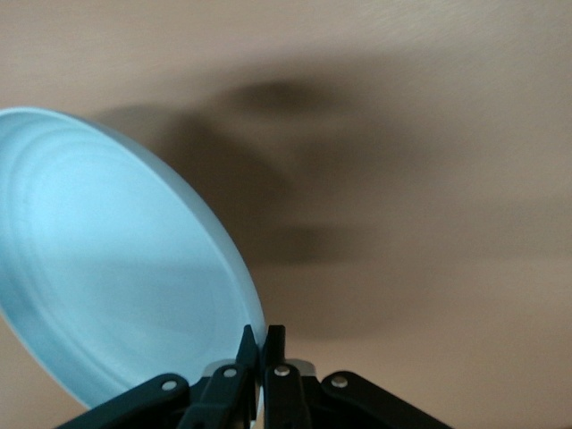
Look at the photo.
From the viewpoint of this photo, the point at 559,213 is 20.9 cm away.
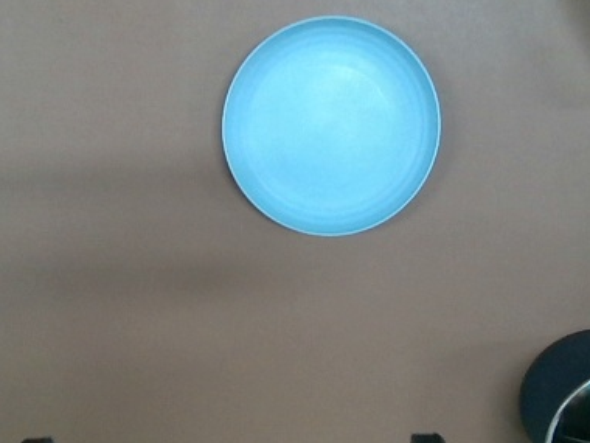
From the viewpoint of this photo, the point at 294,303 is 62.0 cm away.
